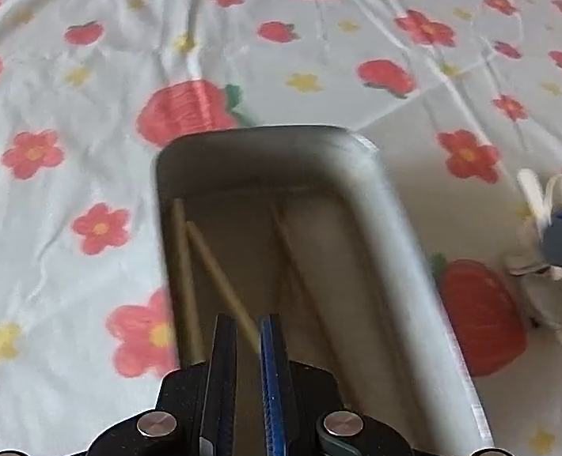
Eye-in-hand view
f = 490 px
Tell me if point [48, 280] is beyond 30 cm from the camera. No
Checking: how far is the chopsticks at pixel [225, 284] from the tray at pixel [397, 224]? ~10 cm
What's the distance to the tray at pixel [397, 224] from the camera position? ~25 cm
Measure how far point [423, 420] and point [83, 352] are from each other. ~18 cm
